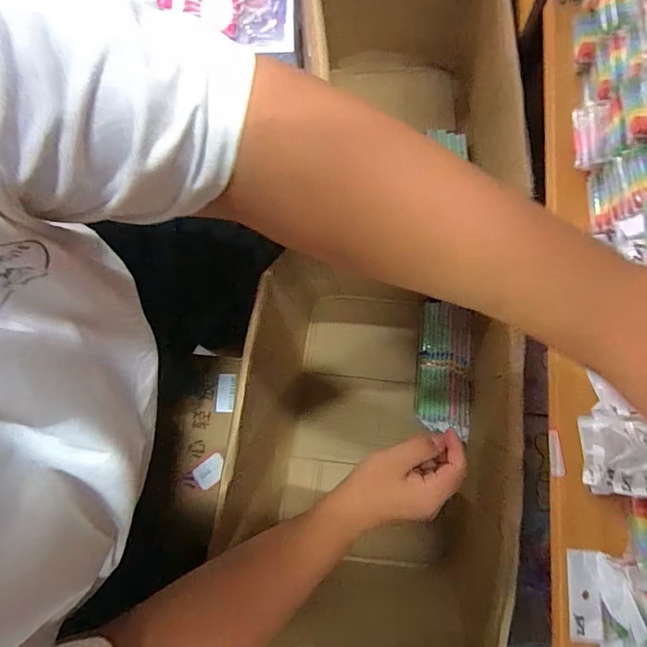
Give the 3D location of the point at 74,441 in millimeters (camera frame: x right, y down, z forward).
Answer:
(-154, 73, 290)

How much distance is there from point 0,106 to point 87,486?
0.257 meters

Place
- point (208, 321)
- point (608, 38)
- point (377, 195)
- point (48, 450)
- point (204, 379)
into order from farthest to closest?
point (204, 379)
point (208, 321)
point (608, 38)
point (48, 450)
point (377, 195)

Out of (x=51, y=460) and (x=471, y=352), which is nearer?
(x=51, y=460)

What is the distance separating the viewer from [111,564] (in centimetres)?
36.1

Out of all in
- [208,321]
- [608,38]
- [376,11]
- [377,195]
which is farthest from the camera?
[376,11]

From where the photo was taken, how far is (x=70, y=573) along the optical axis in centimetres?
29.8

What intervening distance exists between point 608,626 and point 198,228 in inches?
22.35

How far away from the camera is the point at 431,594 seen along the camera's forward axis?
66.8 cm

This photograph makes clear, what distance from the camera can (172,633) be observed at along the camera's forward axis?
35.8 centimetres

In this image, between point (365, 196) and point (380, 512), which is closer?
point (365, 196)

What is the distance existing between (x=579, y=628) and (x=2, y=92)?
1.771ft

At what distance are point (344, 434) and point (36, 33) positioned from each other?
766mm

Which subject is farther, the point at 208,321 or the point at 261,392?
the point at 261,392

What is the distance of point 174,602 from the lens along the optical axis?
0.377m

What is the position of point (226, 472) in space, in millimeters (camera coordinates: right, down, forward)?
(-111, 176, 529)

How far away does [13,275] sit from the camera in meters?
0.251

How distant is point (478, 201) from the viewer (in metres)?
0.187

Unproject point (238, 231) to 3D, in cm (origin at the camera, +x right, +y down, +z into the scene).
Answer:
(-9.7, -11.0, 51.1)

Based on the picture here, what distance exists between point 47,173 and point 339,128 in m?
0.131

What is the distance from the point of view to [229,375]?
644 mm

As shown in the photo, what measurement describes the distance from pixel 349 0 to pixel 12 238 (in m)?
0.796

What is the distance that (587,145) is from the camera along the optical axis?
1.329 ft
